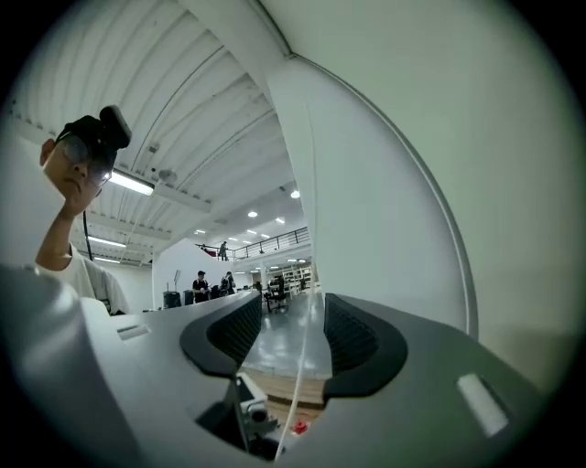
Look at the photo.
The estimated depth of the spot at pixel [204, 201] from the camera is 2026 mm.
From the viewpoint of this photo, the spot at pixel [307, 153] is 253 mm away.
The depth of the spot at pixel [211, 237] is 4202 mm.
